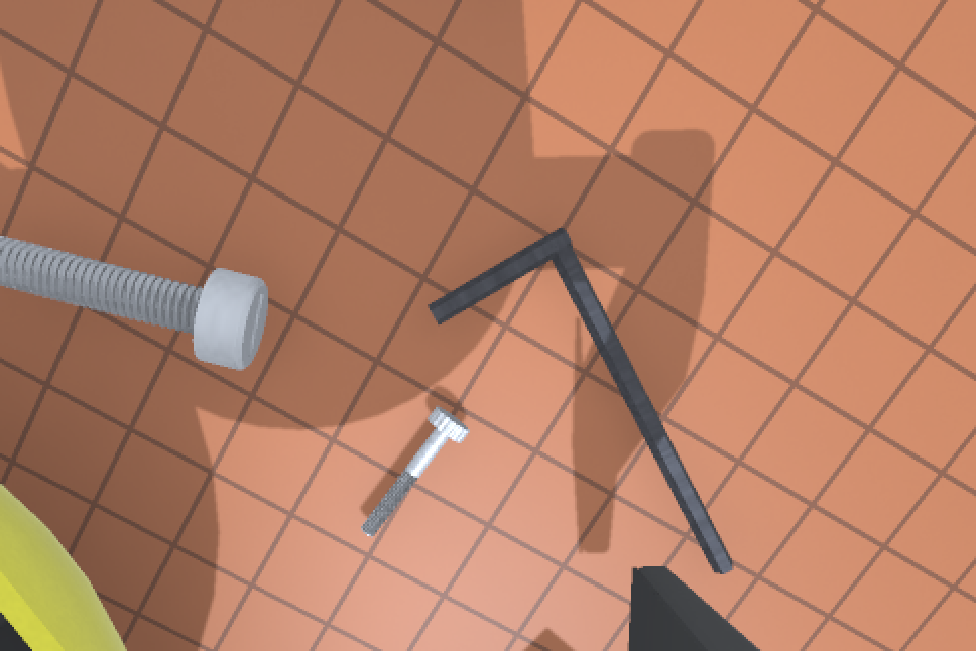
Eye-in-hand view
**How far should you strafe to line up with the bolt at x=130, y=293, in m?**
Left 0.034 metres.

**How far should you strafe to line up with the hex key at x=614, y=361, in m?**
Right 0.044 metres.

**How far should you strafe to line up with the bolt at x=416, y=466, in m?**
Right 0.011 metres.

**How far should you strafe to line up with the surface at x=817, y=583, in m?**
Right 0.087 metres.

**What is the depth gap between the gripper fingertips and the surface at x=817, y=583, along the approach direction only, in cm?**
Around 2.3 centimetres.

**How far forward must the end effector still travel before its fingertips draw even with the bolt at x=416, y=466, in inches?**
Around 0.7 inches.

